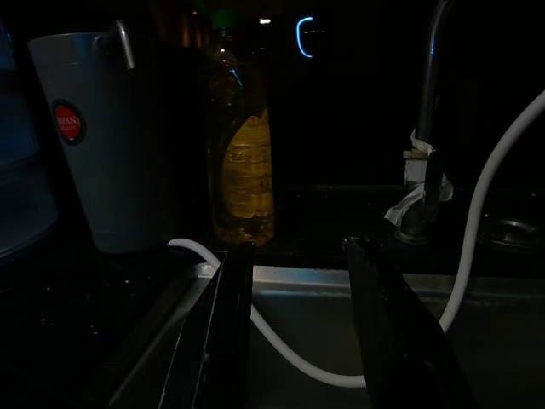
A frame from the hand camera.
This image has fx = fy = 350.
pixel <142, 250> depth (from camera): 42.2 centimetres
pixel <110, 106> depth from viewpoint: 36.2 centimetres
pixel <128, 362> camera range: 29.5 centimetres
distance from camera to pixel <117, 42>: 27.5 centimetres
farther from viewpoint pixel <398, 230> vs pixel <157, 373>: pixel <398, 230>
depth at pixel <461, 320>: 35.6 centimetres
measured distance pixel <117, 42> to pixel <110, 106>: 10.4 centimetres
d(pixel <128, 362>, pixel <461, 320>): 32.8 centimetres
